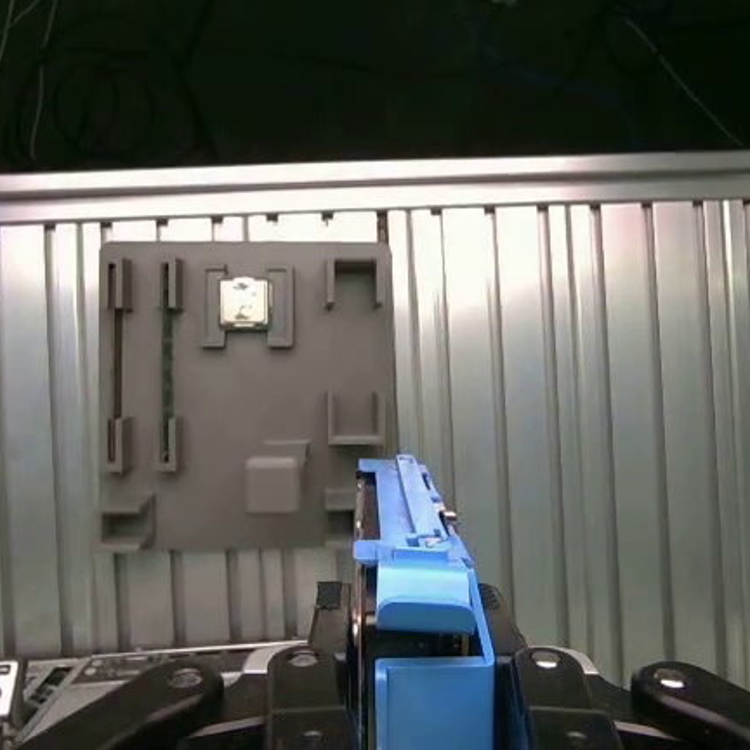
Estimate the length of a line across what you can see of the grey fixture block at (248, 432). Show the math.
True size ≈ 21.5 cm
Endpoints: (248, 243), (248, 547)
Size in the image = 547 - 243 = 304 px
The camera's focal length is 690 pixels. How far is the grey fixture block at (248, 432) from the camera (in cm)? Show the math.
Depth = focal length · true size / size in the image = 690 · 21.5 / 304 = 48.8 cm
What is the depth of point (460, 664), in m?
0.115
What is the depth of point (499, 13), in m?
1.341
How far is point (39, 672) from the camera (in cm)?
45.0
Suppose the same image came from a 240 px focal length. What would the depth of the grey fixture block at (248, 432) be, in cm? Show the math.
Depth = focal length · true size / size in the image = 240 · 21.5 / 304 = 17.0 cm
